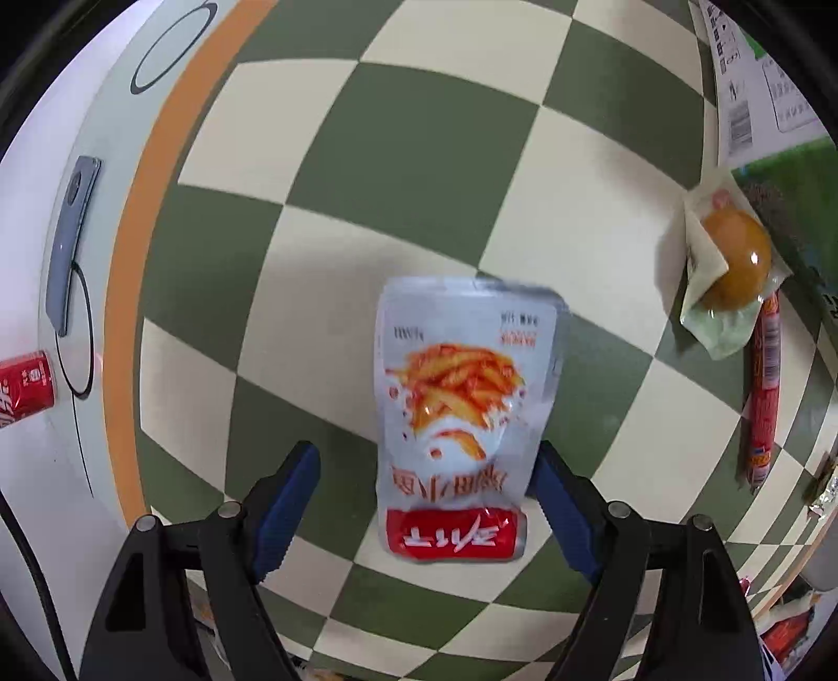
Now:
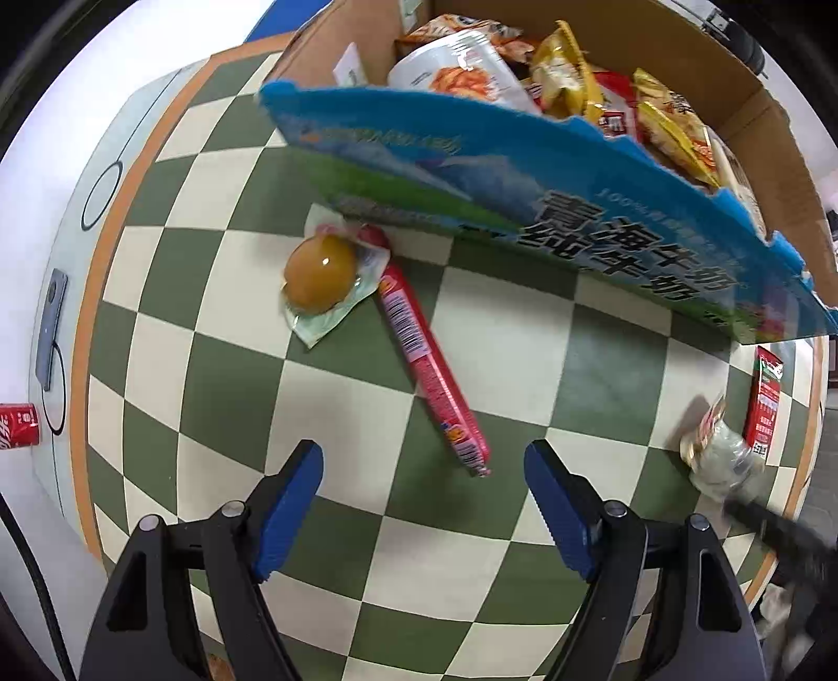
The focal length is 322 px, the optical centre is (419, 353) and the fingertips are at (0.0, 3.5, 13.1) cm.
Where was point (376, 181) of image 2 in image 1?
[816, 202]
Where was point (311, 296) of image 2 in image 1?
[735, 294]
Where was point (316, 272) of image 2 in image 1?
[747, 265]
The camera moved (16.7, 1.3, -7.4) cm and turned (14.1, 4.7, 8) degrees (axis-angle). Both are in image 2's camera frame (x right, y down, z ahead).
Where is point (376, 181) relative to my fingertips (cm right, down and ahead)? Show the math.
Match in image 1: (816, 202)
Lens distortion: too large to triangulate
Depth by eye ~ 12.9 cm
Right of the camera ~ -1.9 cm
Down from the camera ~ -7.8 cm
Offset = (right, down, depth) - fingertips = (-1.9, -7.8, 12.9) - (0.0, 3.5, 13.1) = (-1.9, -11.3, -0.2) cm
Is that point where the fingertips would close? no
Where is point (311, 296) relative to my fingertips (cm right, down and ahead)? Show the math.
Match in image 1: (735, 294)
Lens distortion: too large to triangulate
Depth by eye ~ 16.3 cm
Right of the camera ~ -5.7 cm
Down from the camera ~ -3.0 cm
Offset = (right, down, depth) - fingertips = (-5.7, -3.0, 16.3) - (0.0, 3.5, 13.1) = (-5.7, -6.5, 3.2) cm
Is that point where the fingertips would close? no
